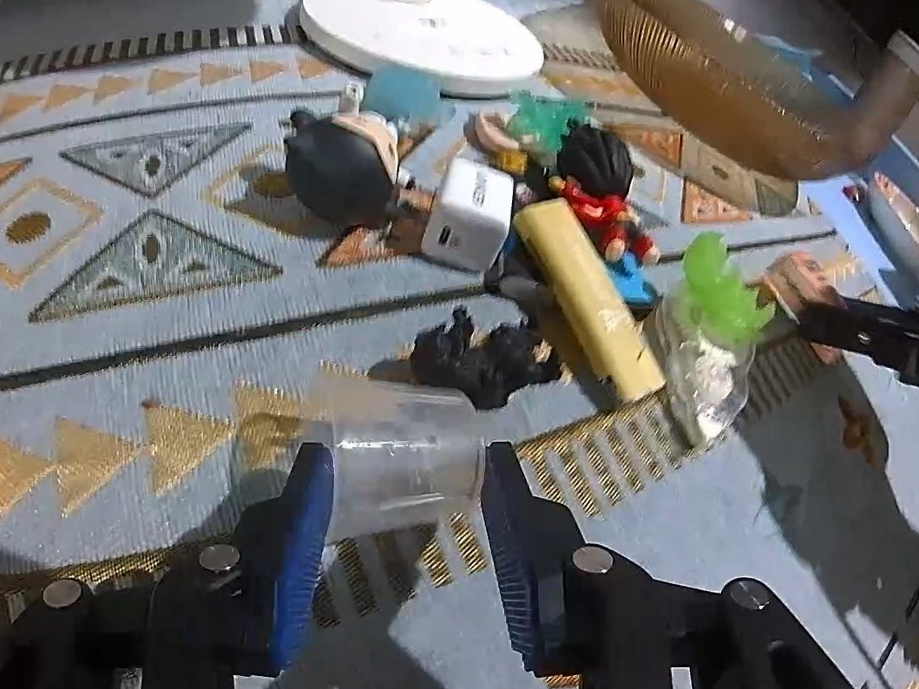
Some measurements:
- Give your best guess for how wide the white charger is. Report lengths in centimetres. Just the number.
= 2.7
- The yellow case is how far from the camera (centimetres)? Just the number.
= 17.0
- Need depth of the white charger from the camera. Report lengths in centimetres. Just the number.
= 17.8
